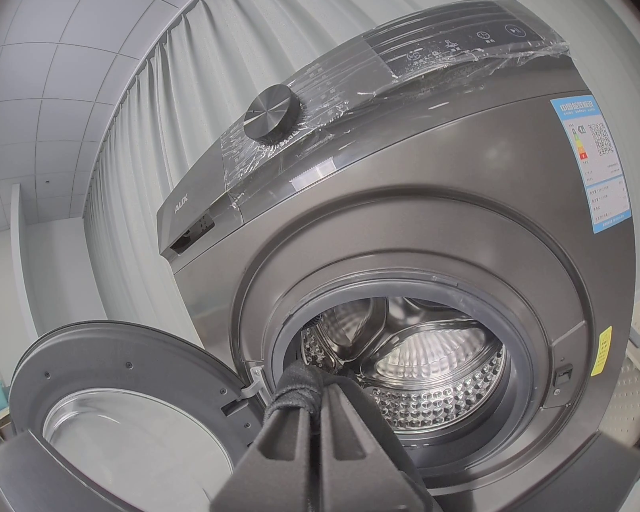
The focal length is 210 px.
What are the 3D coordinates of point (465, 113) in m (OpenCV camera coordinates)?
(0.109, -0.108, 0.118)

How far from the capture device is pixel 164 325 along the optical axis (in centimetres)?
132.9

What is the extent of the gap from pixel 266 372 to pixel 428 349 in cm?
39.4

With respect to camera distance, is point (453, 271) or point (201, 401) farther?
point (201, 401)

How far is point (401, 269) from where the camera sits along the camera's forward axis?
17.2cm

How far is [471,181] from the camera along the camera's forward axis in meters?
0.130

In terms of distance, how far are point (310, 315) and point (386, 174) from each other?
0.502 feet

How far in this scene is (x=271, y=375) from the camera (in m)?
0.260

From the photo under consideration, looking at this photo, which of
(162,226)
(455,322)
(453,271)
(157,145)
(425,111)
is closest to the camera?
(425,111)

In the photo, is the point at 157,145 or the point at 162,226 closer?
the point at 162,226

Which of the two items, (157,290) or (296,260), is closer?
(296,260)

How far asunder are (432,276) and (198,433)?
1.131ft

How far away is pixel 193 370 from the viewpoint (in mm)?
217

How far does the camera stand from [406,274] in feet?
0.553

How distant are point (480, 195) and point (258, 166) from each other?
19.4 centimetres

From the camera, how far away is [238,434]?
220mm

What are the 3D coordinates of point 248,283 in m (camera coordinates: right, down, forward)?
(-0.088, 0.034, 0.245)

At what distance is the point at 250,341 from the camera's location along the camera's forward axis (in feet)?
0.889

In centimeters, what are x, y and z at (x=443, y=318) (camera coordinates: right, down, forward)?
(28.6, 14.1, 42.2)

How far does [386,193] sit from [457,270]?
87 millimetres

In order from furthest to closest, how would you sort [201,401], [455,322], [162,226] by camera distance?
[455,322] > [162,226] > [201,401]

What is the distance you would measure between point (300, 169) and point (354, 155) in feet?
0.162

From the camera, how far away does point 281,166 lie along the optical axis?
0.184 metres
